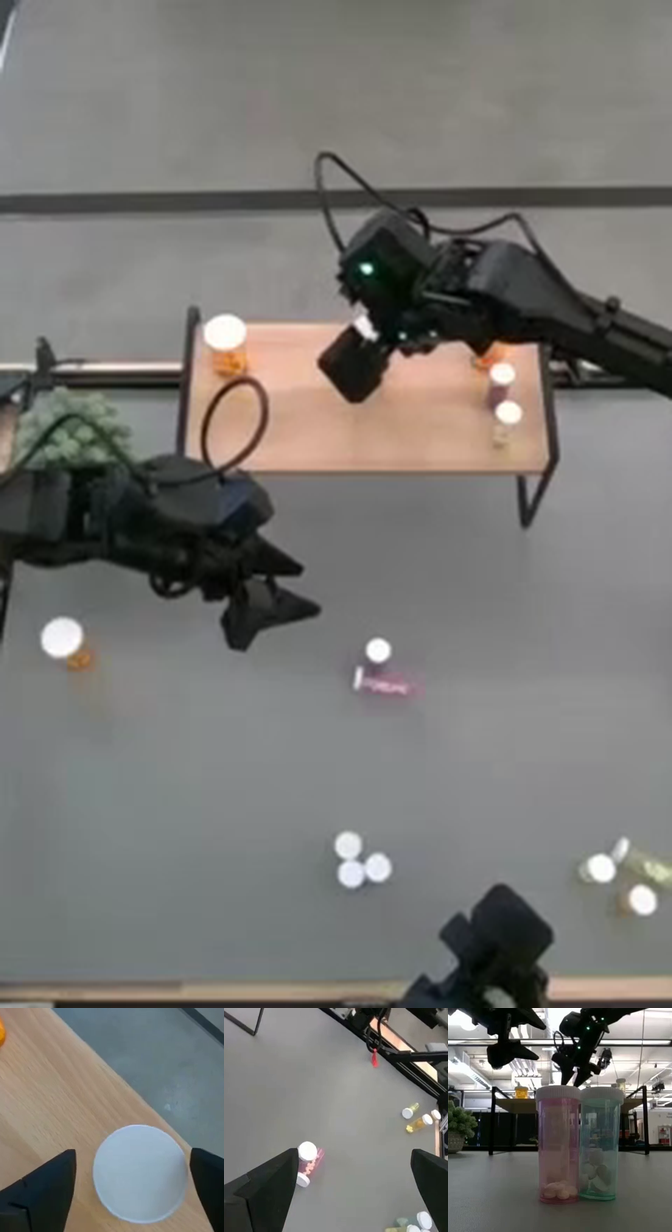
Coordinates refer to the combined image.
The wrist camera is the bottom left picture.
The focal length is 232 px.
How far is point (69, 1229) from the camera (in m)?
0.155
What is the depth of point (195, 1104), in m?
1.303
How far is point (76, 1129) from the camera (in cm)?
17.5
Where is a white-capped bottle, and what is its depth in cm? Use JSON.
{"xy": [139, 1172], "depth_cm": 10.6}
